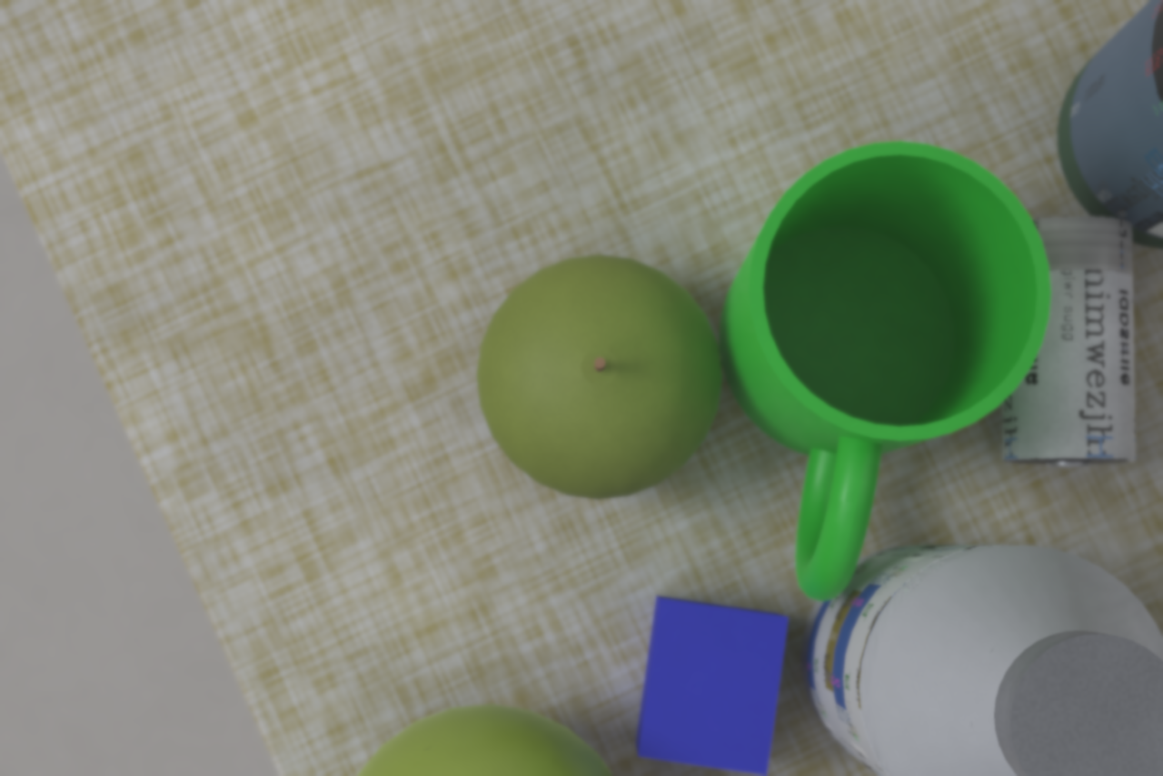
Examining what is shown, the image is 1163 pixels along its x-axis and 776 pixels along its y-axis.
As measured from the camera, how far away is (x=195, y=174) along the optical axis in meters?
0.514

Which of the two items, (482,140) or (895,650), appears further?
(482,140)

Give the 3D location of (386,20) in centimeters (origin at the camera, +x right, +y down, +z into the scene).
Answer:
(-5.3, -9.9, 51.7)

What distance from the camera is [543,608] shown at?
1.653ft

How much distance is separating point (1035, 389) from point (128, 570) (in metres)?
0.759

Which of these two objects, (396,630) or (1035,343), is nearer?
(1035,343)

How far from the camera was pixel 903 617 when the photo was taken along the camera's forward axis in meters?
0.373

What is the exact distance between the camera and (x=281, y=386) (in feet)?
1.670

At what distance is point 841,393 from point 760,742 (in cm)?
9.5

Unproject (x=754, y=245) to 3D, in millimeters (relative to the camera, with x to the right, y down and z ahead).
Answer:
(38, -31, 419)

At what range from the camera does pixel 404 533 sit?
0.505 m

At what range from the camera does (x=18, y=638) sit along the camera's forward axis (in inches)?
44.25

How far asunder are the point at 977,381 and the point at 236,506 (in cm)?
19.6

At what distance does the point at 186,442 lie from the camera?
0.508m

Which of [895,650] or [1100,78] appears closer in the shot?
[895,650]

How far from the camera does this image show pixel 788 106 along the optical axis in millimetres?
514

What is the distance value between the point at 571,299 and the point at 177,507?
0.127m

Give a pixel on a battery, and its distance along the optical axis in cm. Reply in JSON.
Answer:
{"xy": [1079, 353], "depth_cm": 47.5}
